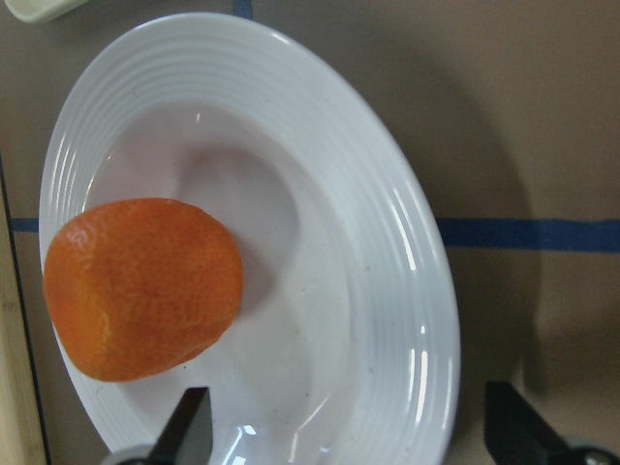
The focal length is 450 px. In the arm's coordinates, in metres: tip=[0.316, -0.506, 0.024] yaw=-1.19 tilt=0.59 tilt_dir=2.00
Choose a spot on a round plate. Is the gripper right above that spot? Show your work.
Round plate: pixel (205, 110)
Going straight down, the gripper lands at: (353, 391)
Offset right in the picture ≈ -0.058 m
Offset up in the picture ≈ 0.105 m
Picture right, in the arm's axes = (cos(yaw), sin(yaw)) = (cos(-1.19), sin(-1.19)) = (0.372, -0.928)
Picture up, in the arm's axes = (-sin(yaw), cos(yaw)) = (0.928, 0.372)
Move = offset right * picture right + offset up * picture up = -0.058 * (0.372, -0.928) + 0.105 * (0.928, 0.372) = (0.076, 0.093) m
Target = tip + move = (0.316, -0.506) + (0.076, 0.093) = (0.392, -0.413) m
Length of the move = sqrt(0.076^2 + 0.093^2) = 0.120 m
Lined up (within 0.02 m)? 0.120 >= 0.02, so no
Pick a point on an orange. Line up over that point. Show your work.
Orange: pixel (142, 280)
Going straight down, the gripper lands at: (353, 391)
Offset right in the picture ≈ -0.058 m
Offset up in the picture ≈ 0.044 m
Picture right, in the arm's axes = (cos(yaw), sin(yaw)) = (cos(-1.19), sin(-1.19)) = (0.372, -0.928)
Picture up, in the arm's axes = (-sin(yaw), cos(yaw)) = (0.928, 0.372)
Move = offset right * picture right + offset up * picture up = -0.058 * (0.372, -0.928) + 0.044 * (0.928, 0.372) = (0.019, 0.070) m
Target = tip + move = (0.316, -0.506) + (0.019, 0.070) = (0.335, -0.436) m
Length of the move = sqrt(0.019^2 + 0.070^2) = 0.073 m
Lined up to begin with (within 0.02 m)? 0.073 >= 0.02, so no
